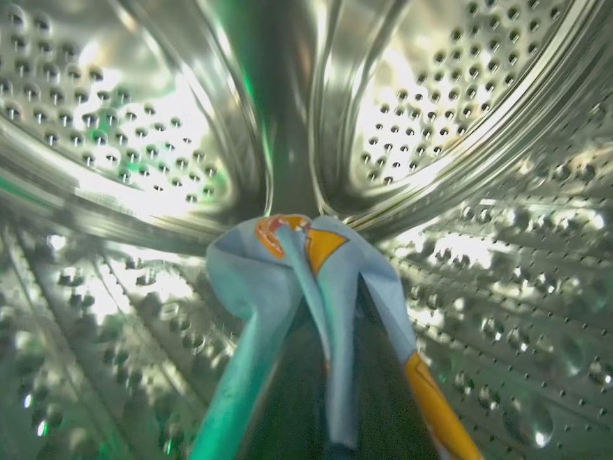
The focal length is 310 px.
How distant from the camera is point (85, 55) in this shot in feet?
0.728

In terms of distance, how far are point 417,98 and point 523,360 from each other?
8.21 inches

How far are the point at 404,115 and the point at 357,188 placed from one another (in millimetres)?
79

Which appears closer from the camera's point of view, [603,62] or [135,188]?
[603,62]

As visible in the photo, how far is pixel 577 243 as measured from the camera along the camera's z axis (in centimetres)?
18.9

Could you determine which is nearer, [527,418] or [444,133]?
[527,418]

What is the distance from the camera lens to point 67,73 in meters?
0.229

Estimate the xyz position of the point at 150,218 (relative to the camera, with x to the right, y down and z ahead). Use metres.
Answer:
(-0.136, -0.010, 0.290)

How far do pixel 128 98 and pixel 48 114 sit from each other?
0.060 metres

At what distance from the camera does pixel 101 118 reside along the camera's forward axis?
253mm

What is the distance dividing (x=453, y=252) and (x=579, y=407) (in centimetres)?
13.2

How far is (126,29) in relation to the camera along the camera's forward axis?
0.210m

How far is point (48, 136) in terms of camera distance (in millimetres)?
255

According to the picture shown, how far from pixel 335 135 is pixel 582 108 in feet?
0.633

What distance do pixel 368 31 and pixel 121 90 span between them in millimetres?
184

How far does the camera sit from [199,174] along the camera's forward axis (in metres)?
0.290

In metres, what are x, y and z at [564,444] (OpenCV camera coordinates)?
(0.137, 0.115, 0.148)

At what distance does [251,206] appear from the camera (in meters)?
0.299

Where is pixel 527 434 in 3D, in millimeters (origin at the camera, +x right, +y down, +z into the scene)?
(125, 117, 162)

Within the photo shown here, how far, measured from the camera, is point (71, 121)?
0.252m
